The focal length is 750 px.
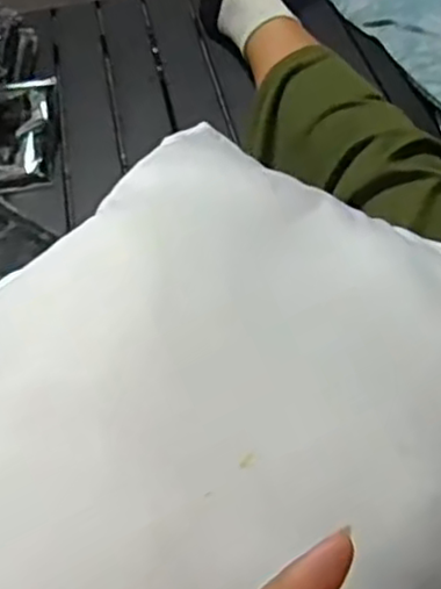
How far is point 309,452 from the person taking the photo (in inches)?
12.31

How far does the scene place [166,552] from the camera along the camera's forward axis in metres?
0.28

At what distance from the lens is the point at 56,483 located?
296mm

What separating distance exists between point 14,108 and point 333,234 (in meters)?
0.53

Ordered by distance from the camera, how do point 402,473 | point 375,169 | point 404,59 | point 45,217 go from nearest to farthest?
point 402,473
point 375,169
point 45,217
point 404,59

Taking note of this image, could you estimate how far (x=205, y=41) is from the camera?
90.1 centimetres

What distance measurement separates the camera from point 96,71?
89.9 centimetres

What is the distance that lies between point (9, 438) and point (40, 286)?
91 mm

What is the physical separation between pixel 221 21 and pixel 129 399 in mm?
653

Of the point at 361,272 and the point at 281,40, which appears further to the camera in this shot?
the point at 281,40

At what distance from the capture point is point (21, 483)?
294 millimetres

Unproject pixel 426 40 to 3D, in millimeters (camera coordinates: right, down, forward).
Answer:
(231, -286, 805)

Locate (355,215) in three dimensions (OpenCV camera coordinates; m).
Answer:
(0.082, -0.048, 0.443)

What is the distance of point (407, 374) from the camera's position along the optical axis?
1.142ft

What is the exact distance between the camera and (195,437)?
1.038 ft

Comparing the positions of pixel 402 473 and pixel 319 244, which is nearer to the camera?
pixel 402 473

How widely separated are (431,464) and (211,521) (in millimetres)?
106

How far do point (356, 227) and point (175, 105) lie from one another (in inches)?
18.19

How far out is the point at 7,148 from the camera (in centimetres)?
80.4

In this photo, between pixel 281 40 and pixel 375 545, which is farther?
pixel 281 40

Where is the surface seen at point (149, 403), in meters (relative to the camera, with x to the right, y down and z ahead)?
(-0.029, 0.045, 0.324)

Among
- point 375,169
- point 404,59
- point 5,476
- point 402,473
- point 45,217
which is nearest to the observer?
point 5,476

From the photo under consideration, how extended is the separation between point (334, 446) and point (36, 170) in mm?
546
